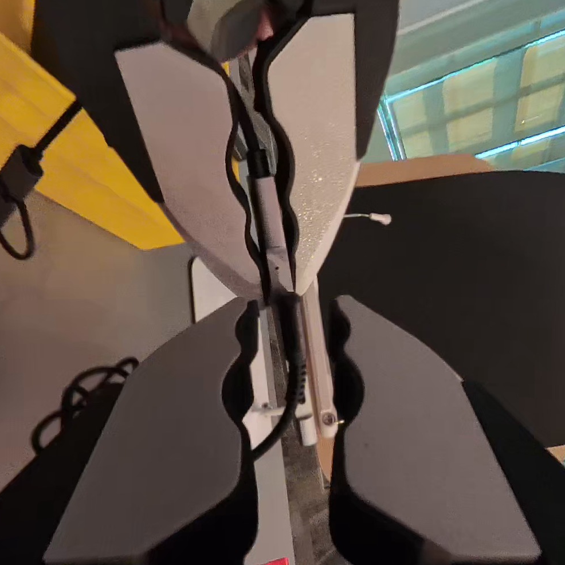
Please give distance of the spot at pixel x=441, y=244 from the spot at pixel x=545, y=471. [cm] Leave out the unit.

42.7

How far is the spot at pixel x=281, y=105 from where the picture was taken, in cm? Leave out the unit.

14.0

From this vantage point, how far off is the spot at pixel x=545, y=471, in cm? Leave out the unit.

7.1

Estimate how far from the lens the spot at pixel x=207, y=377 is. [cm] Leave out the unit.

9.6

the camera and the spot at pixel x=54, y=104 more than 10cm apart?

Yes.

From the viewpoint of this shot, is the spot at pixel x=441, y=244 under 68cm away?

Yes.

